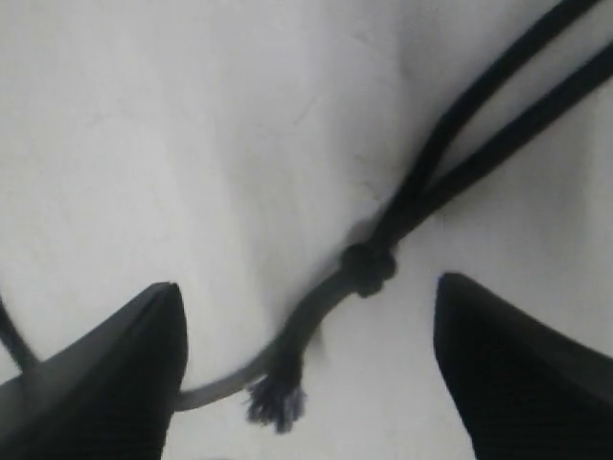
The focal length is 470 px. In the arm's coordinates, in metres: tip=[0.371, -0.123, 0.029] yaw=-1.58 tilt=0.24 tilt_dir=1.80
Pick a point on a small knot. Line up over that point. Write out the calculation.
Small knot: pixel (366, 269)
Spot straight below the gripper: (344, 236)
Gap right in the picture ≈ 0.008 m
Gap up in the picture ≈ -0.009 m
Picture right, in the arm's axes = (cos(yaw), sin(yaw)) = (cos(-1.58), sin(-1.58)) = (-0.009, -1.000)
Picture up, in the arm's axes = (-sin(yaw), cos(yaw)) = (1.000, -0.009)
Move = gap right × picture right + gap up × picture up = 0.008 × (-0.009, -1.000) + (-0.009) × (1.000, -0.009) = (-0.009, -0.008) m
New position = tip + move = (0.371, -0.123) + (-0.009, -0.008) = (0.362, -0.131) m
Distance to move = √((-0.009)² + (-0.008)²) = 0.012 m
Lined up to begin with (within 0.02 m)? 0.012 < 0.02, so yes
